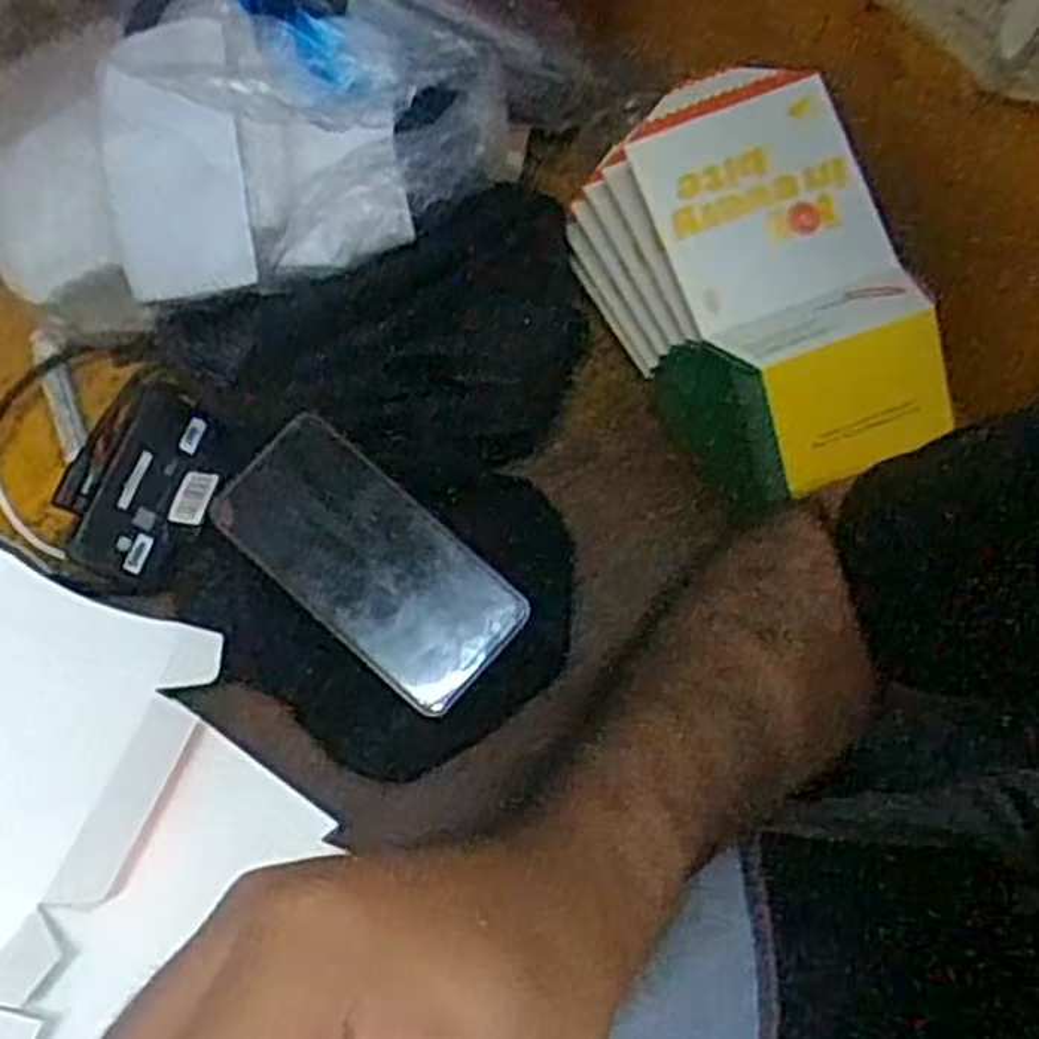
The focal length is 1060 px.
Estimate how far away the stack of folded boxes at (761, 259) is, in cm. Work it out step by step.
Edges: (667, 93), (855, 476)
Real span across the view ~ 22.7 cm
Apparent span = sqrt((855 - 667)**2 + (476 - 93)**2) = 427 px
Distance = focal length * real span / apparent span = 1060 * 22.7 / 427 = 56.4 cm
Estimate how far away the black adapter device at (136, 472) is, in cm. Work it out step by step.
Edges: (195, 404), (83, 568)
Real span across the view ~ 10.5 cm
Apparent span = sqrt((195 - 83)**2 + (568 - 404)**2) = 199 px
Distance = focal length * real span / apparent span = 1060 * 10.5 / 199 = 55.9 cm
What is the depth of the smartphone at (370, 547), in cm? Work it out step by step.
Edges: (253, 458), (486, 669)
Real span across the view ~ 16.2 cm
Apparent span = sqrt((486 - 253)**2 + (669 - 458)**2) = 314 px
Distance = focal length * real span / apparent span = 1060 * 16.2 / 314 = 54.7 cm
